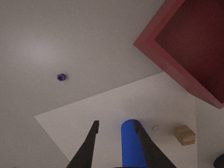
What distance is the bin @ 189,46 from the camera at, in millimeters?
Approximately 165 millimeters.

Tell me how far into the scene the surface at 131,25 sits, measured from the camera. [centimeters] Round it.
That's 15 centimeters.

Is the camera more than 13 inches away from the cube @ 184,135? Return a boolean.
False

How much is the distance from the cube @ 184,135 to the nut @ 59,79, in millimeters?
About 293 millimeters.

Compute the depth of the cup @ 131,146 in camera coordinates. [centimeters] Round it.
Roughly 15 centimeters.

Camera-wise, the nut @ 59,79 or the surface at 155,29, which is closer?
The surface at 155,29 sits closer.

